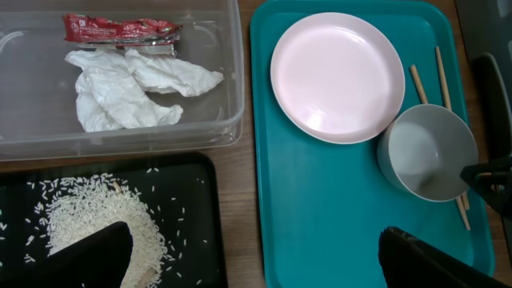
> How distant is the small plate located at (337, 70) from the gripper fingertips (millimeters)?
about 329 millimeters
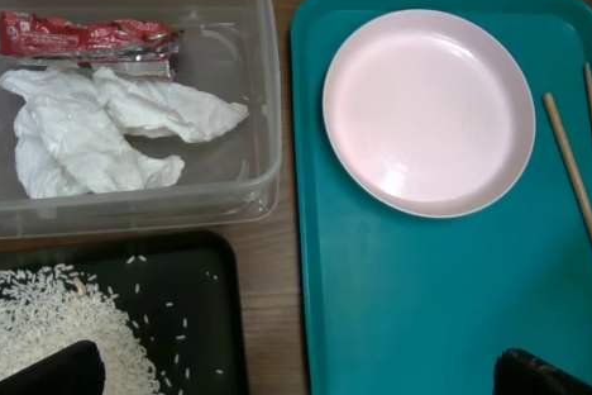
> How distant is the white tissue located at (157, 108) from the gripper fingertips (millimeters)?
about 255 millimeters
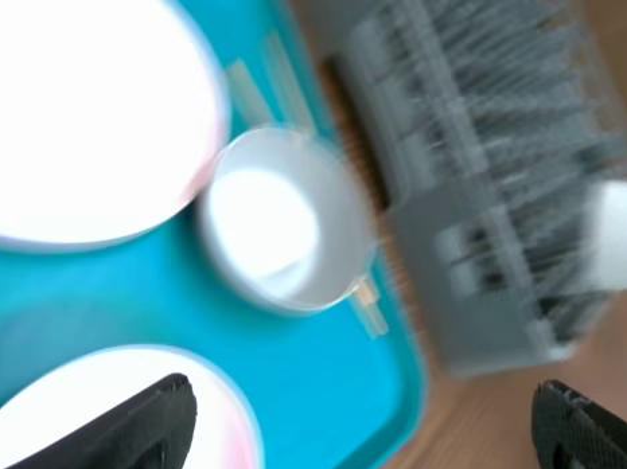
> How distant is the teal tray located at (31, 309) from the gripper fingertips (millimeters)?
about 198 millimeters
